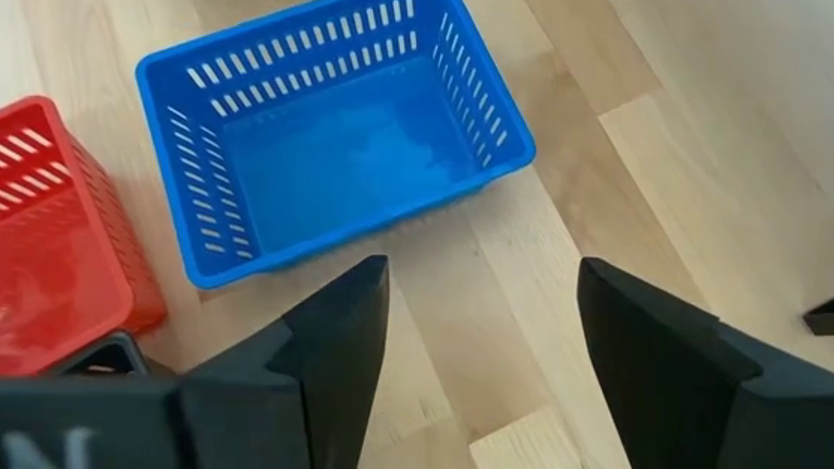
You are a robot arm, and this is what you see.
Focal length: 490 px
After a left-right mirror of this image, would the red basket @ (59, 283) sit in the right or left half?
right
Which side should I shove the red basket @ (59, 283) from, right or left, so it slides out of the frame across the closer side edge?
right
